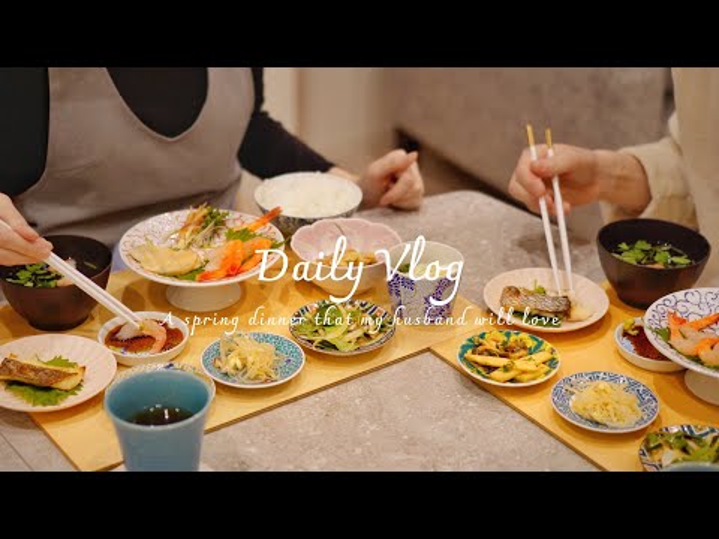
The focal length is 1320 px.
Q: Compute the depth of the small white bowl located at (355, 241) in camera coordinates.
A: approximately 1.63 metres
Q: Camera distance of the pair of chopsticks located at (559, 217)?
A: approximately 1.61 metres
Q: distance from camera to the white ceramic plate located at (171, 225)?
A: approximately 1.59 metres
Q: Say how far the white plate of side dish located at (545, 301) is from the small white bowl located at (355, 241).
A: approximately 0.26 metres
Q: Of the white plate of side dish located at (545, 301) and the point at (87, 220), which is a longer way from the camera?
A: the point at (87, 220)
Q: Distance of the point at (12, 122) from the lens?
A: approximately 1.64 metres
Q: the depth at the point at (138, 348)?
A: approximately 1.42 metres
